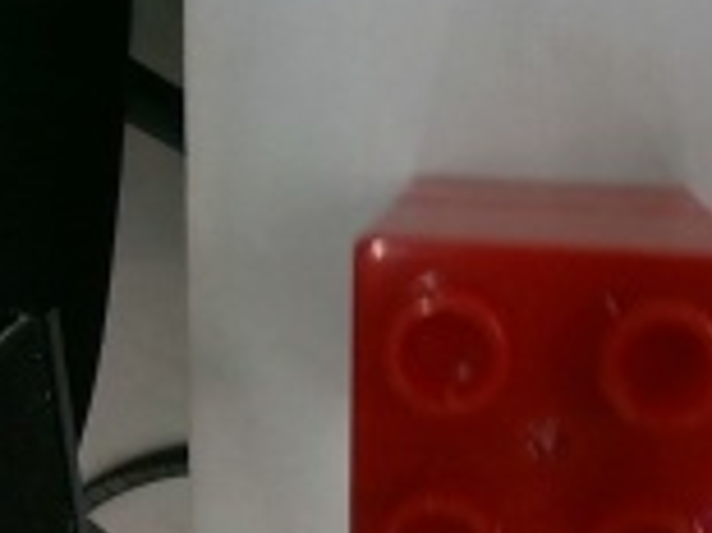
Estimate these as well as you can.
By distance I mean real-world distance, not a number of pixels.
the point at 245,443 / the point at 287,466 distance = 0.6cm
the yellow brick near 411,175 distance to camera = not found
